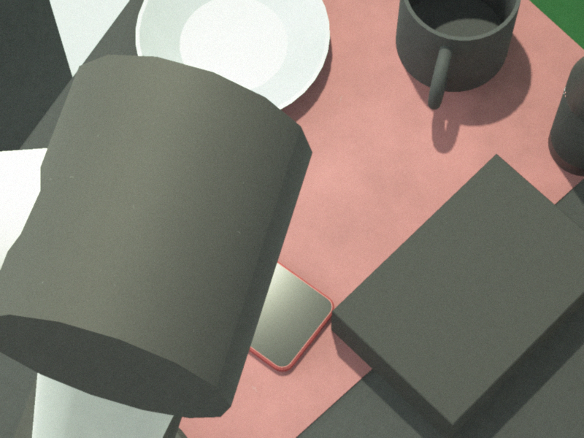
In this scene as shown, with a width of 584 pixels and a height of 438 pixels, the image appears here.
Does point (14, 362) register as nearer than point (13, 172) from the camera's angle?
No

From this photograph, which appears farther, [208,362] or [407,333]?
[407,333]

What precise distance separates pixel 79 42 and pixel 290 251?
842 millimetres

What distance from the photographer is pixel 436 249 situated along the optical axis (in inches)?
46.55

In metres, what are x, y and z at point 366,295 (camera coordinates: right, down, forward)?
(0.054, 0.055, 1.170)

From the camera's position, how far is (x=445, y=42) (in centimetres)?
120.6

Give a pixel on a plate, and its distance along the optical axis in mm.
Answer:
[241, 41], 1293 mm

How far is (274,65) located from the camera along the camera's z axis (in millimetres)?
1285

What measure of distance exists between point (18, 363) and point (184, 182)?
26.34 inches

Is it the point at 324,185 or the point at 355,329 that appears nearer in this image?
the point at 355,329

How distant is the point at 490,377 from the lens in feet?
3.761

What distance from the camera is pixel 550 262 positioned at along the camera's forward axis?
1.178 metres

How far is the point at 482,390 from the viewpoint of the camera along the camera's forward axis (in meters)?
1.143

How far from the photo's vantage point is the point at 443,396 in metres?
1.142

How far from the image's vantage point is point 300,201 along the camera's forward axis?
124.7cm

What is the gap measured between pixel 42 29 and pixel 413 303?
78.2cm

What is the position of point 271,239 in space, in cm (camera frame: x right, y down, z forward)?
(-0.8, 0.7, 59.1)

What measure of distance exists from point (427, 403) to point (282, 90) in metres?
0.281
